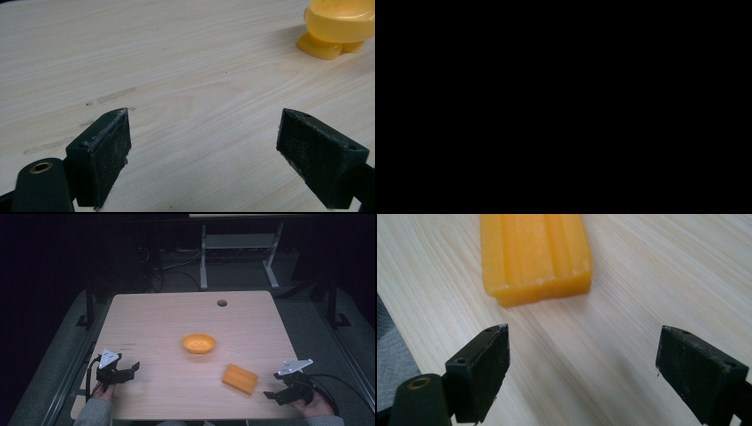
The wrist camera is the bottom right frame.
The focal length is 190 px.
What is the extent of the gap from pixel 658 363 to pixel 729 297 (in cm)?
10.3

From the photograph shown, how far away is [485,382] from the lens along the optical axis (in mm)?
71

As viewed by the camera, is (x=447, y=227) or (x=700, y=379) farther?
(x=447, y=227)

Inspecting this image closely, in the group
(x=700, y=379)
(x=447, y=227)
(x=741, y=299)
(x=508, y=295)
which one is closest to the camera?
(x=700, y=379)

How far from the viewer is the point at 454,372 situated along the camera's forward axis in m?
0.061

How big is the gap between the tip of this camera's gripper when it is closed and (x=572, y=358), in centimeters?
3.0

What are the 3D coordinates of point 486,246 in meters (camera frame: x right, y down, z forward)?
(-0.051, -0.048, 0.125)

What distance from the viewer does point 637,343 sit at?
0.448ft

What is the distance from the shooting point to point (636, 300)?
0.478ft

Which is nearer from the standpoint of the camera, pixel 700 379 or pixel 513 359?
pixel 700 379

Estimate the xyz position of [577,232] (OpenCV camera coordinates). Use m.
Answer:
(0.009, -0.057, 0.126)

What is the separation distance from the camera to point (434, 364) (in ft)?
0.447

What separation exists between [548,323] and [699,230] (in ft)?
0.493

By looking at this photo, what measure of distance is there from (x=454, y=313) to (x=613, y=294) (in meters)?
0.123

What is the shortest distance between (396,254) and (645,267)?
211mm

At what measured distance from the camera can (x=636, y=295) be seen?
147mm

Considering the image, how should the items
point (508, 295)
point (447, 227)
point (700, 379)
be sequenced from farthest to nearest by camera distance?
point (447, 227) → point (508, 295) → point (700, 379)

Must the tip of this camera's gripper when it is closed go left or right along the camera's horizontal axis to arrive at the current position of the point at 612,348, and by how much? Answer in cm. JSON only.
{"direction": "right", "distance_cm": 2.5}

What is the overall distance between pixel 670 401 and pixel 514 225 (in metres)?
0.156

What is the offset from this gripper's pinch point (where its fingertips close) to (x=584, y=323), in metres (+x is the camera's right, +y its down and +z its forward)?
(0.006, -0.004, 0.029)

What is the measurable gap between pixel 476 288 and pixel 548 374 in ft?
0.288

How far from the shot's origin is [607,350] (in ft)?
0.445

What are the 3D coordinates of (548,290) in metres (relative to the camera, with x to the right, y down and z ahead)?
(-0.011, -0.020, 0.128)

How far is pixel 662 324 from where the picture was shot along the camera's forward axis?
5.53 inches

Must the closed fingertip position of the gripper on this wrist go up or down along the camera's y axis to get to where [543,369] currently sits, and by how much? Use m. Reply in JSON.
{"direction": "down", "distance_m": 0.028}

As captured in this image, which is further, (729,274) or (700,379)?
(729,274)

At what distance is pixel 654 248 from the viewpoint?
0.158 m
